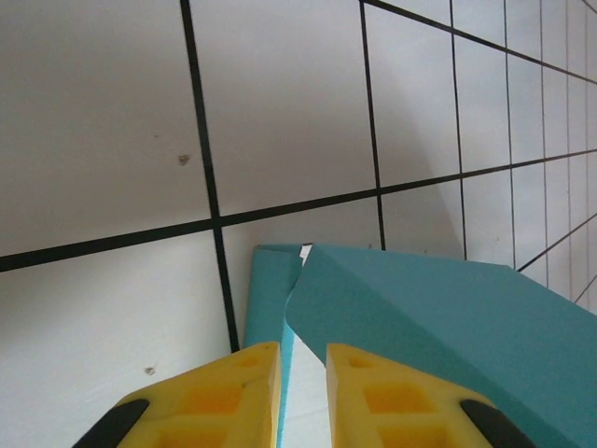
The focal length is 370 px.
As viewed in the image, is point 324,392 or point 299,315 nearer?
point 299,315

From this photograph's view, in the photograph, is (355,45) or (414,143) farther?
(414,143)

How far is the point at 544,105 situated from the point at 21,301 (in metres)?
0.47

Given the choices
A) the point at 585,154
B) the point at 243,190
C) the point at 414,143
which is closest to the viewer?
the point at 243,190

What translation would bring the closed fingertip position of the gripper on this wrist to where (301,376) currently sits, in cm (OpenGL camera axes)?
(0.1, -3.4, -7.3)

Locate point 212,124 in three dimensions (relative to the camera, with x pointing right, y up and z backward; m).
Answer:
(-0.031, 0.037, -0.134)

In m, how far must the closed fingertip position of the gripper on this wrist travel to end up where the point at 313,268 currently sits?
0.04

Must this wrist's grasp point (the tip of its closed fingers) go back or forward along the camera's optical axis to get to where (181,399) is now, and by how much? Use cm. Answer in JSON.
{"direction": "back", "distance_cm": 2.8}

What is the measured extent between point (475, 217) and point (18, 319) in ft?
0.93

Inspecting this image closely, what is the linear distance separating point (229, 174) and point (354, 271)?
0.06 m

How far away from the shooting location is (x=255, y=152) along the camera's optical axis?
0.483 feet

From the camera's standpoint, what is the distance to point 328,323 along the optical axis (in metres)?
0.12

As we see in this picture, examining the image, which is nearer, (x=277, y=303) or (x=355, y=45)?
(x=277, y=303)

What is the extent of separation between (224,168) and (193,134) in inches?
0.65

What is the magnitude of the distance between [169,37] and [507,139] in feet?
1.00

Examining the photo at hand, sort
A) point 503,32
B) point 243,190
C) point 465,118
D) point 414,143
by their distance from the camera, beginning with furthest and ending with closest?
point 503,32 > point 465,118 > point 414,143 > point 243,190

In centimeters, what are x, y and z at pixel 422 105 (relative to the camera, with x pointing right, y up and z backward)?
(7.8, 7.5, -22.9)

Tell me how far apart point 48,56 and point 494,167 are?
12.27 inches

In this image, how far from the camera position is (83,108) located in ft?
0.35

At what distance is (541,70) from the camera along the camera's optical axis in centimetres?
38.1

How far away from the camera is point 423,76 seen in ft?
0.75

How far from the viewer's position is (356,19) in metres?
0.19

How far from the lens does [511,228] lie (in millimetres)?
336

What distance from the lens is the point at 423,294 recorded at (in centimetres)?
12.4

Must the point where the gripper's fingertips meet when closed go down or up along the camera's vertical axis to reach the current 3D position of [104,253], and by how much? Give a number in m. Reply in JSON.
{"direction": "up", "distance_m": 0.026}

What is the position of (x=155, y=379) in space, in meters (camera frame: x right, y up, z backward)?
(-0.047, -0.051, -0.123)

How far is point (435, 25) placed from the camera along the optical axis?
0.778 ft
